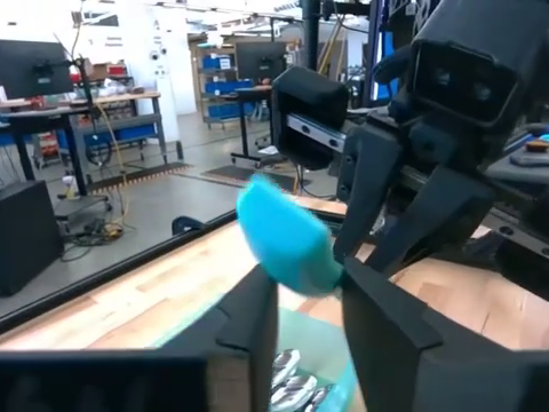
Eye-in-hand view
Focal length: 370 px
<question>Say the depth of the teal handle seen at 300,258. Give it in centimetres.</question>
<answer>The teal handle seen at 300,258 sits about 8.5 cm away.</answer>
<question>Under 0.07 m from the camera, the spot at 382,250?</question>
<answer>no</answer>
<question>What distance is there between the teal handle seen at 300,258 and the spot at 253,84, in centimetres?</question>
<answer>Looks like 498.9 cm.</answer>
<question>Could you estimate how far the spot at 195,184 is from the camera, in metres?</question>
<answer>Somewhere near 4.207 m.</answer>
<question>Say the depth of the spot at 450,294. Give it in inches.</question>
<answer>Somewhere near 21.1 in.</answer>
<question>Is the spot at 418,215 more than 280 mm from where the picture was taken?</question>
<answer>no</answer>
